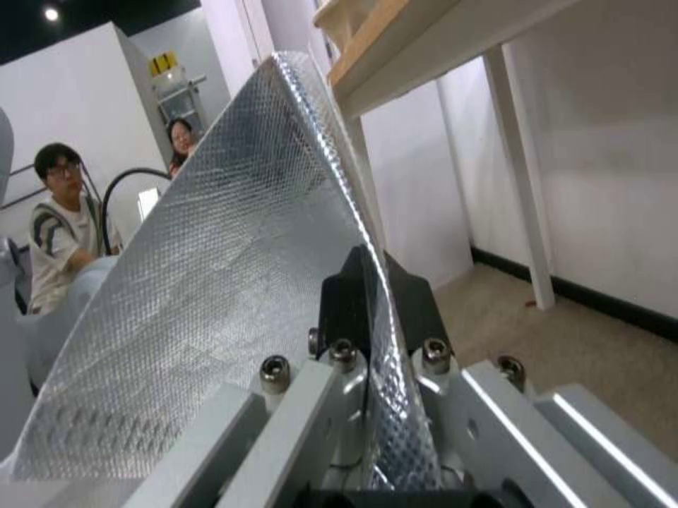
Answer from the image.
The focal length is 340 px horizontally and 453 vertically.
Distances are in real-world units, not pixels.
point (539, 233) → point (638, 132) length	0.35 m
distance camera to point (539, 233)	1.08 m
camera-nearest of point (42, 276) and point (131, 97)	Point (42, 276)
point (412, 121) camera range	1.40 m
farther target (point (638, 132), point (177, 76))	Point (177, 76)
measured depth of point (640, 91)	0.75 m
